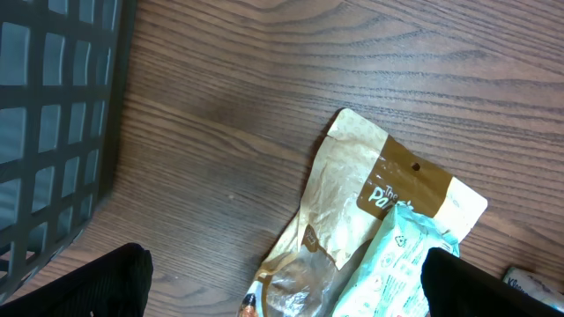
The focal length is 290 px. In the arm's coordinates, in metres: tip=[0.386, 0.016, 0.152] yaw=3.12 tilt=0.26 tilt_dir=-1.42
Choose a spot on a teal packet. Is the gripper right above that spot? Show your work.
Teal packet: at (382, 291)
Spot straight below the gripper: (290, 163)
Gap right in the image ≈ 0.072 m
Gap up in the image ≈ -0.086 m
Image right, in the arm's axes = (cos(yaw), sin(yaw)) = (cos(3.12), sin(3.12)) = (-1.000, 0.022)
Image up, in the arm's axes = (-sin(yaw), cos(yaw)) = (-0.022, -1.000)
Move = gap right × image right + gap up × image up = 0.072 × (-1.000, 0.022) + (-0.086) × (-0.022, -1.000) = (-0.070, 0.088) m
Goal = tip + move = (0.386, 0.016) + (-0.070, 0.088) = (0.316, 0.104) m
Length of the move = √((-0.070)² + 0.088²) = 0.112 m
Lined up (within 0.02 m)? 0.112 ≥ 0.02, so no
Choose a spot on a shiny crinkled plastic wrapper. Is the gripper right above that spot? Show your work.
Shiny crinkled plastic wrapper: at (368, 175)
Spot straight below the gripper: (290, 163)
Gap right in the image ≈ 0.060 m
Gap up in the image ≈ -0.002 m
Image right, in the arm's axes = (cos(yaw), sin(yaw)) = (cos(3.12), sin(3.12)) = (-1.000, 0.022)
Image up, in the arm's axes = (-sin(yaw), cos(yaw)) = (-0.022, -1.000)
Move = gap right × image right + gap up × image up = 0.060 × (-1.000, 0.022) + (-0.002) × (-0.022, -1.000) = (-0.060, 0.003) m
Goal = tip + move = (0.386, 0.016) + (-0.060, 0.003) = (0.326, 0.019) m
Length of the move = √((-0.060)² + 0.003²) = 0.060 m
Lined up (within 0.02 m)? 0.060 ≥ 0.02, so no
